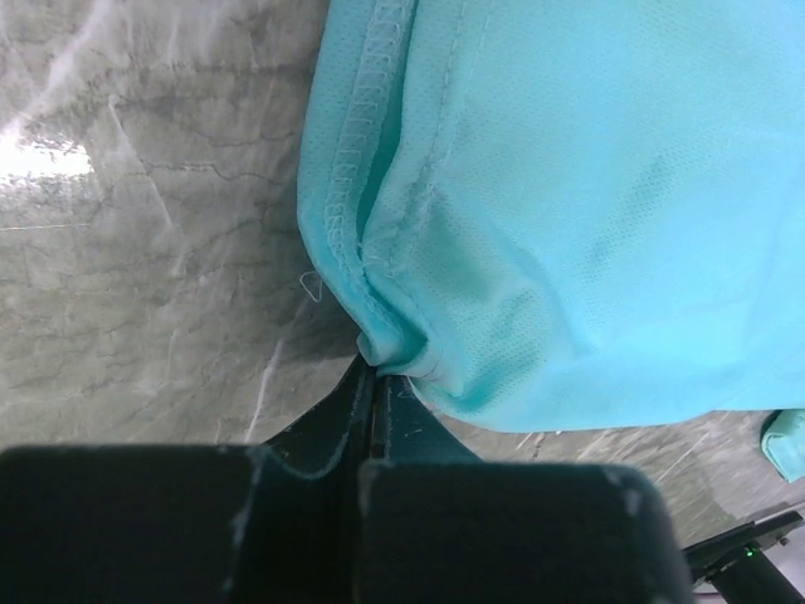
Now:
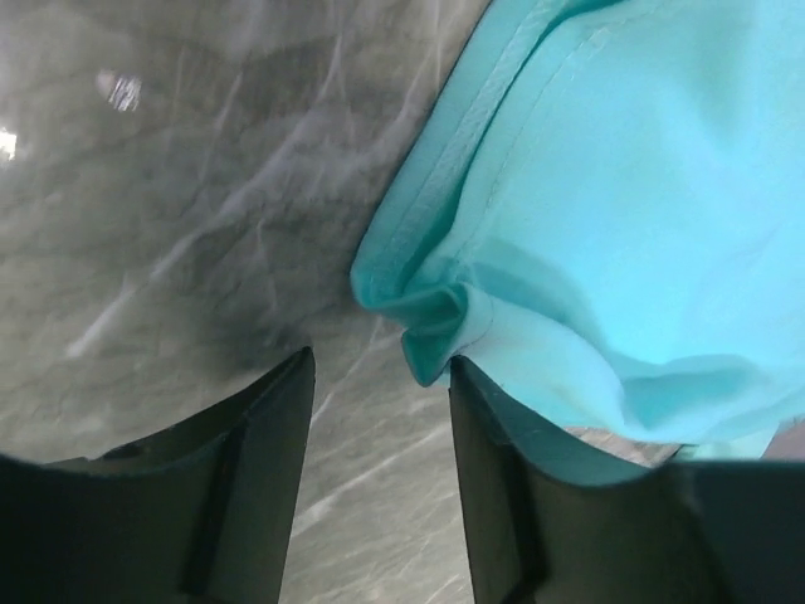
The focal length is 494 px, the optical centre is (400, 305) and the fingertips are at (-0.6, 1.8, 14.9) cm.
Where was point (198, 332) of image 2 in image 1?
[78, 257]
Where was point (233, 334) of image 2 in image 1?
[124, 258]
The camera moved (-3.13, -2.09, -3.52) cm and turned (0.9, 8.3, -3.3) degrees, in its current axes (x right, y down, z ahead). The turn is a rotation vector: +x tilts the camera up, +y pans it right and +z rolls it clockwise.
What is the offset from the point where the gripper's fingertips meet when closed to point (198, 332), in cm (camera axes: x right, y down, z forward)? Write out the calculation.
Match in image 1: (78, 257)
Lens distortion: small
With the camera's turn undone = (78, 257) rotated by (-0.9, -8.3, 3.3) degrees = (-31, 237)
Disparity in x = -31 - 198 = -229 px
Pixels from centre = -31 - 400 = -431 px
Depth = (focal length × move right - pixels from centre × move ahead) / disparity = (494 × (-3.13) - (-431) × (-3.52)) / (-229) = (-1546.22 - 1517.12) / (-229) = -3063.34 / (-229) = 13.4 cm
Right of the camera = (x - centre x) × depth / focal length = (198 - 400) × 13.4 / 494 = -5.5 cm
Down from the camera = (y - centre y) × depth / focal length = (332 - 305) × 13.4 / 494 = 0.7 cm
From the fingertips = (right, down, depth) - fingertips = (-5.5, 0.7, 13.4) - (-0.6, 1.8, 14.9) = (-4.9, -1.1, -1.5) cm
Is that point where the fingertips would close? no
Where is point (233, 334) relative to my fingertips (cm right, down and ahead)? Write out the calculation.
Match in image 1: (124, 258)
Lens distortion: small
With the camera's turn undone = (124, 258) rotated by (-0.9, -8.3, 3.3) degrees = (25, 242)
Disparity in x = 25 - 233 = -208 px
Pixels from centre = 25 - 400 = -375 px
Depth = (focal length × move right - pixels from centre × move ahead) / disparity = (494 × (-3.13) - (-375) × (-3.52)) / (-208) = (-1546.22 - 1320) / (-208) = -2866.22 / (-208) = 13.8 cm
Right of the camera = (x - centre x) × depth / focal length = (233 - 400) × 13.8 / 494 = -4.7 cm
Down from the camera = (y - centre y) × depth / focal length = (334 - 305) × 13.8 / 494 = 0.8 cm
From the fingertips = (right, down, depth) - fingertips = (-4.7, 0.8, 13.8) - (-0.6, 1.8, 14.9) = (-4.1, -1.0, -1.1) cm
Is that point where the fingertips would close? maybe
